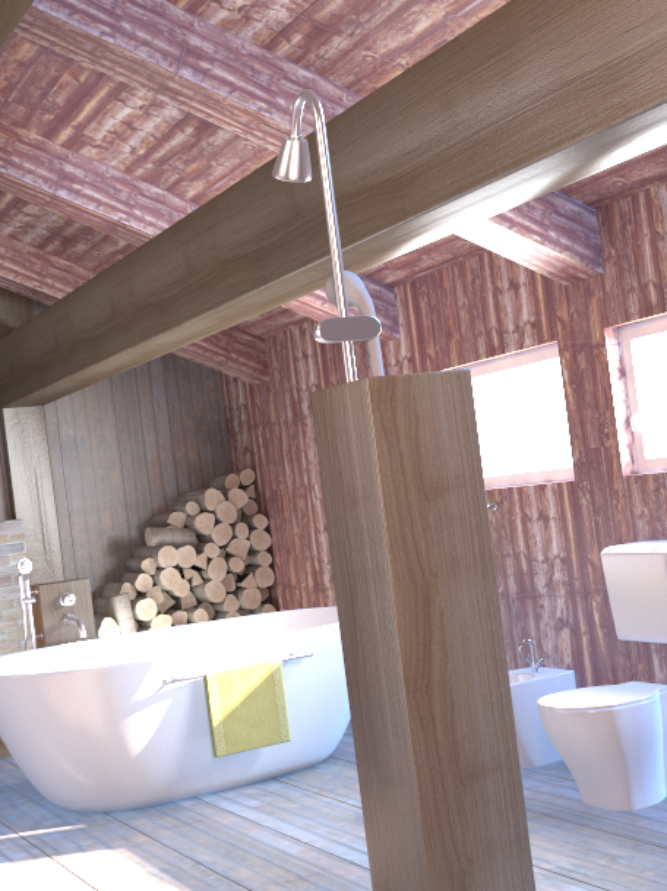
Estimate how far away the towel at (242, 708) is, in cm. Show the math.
Edge pixels: (243, 666), (253, 749)
Physical span ≈ 35.6 cm
Span in the image = sqrt((253 - 243)^2 + (749 - 666)^2) = 84 px
Focal length ≈ 1300 px
Depth = focal length * physical span / span in the image = 1300 * 35.6 / 84 = 551.0 cm
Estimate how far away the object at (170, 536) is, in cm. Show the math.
Edge pixels: (144, 536), (197, 537)
Physical span ≈ 32.5 cm
Span in the image = sqrt((197 - 144)^2 + (537 - 536)^2) = 53 px
Depth = focal length * physical span / span in the image = 1300 * 32.5 / 53 = 797.2 cm
